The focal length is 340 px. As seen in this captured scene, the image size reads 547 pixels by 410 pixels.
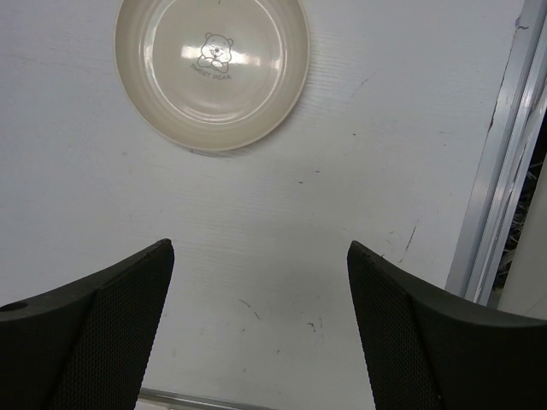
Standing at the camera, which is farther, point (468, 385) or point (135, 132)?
point (135, 132)

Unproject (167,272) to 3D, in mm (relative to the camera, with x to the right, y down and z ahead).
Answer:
(-44, 26, 139)

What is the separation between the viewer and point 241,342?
0.421 metres

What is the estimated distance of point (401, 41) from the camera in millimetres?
347

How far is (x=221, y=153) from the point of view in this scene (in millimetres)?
378

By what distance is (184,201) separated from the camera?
0.389 metres

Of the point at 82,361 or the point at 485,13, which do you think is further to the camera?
the point at 485,13

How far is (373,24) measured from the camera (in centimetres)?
34.5

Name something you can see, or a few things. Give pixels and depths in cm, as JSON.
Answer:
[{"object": "metal strip", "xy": [500, 171], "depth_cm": 37.9}]

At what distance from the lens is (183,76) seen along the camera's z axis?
0.361m

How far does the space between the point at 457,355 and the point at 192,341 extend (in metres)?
0.413

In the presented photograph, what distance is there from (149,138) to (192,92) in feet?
0.237

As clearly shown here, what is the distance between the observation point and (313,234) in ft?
1.282

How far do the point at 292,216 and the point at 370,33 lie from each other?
0.694ft

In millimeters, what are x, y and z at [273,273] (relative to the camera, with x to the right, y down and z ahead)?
(-1, 76, 402)

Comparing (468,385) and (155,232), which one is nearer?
(468,385)

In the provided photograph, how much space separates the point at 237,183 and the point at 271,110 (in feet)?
0.292

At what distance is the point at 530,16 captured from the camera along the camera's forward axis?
0.342 m
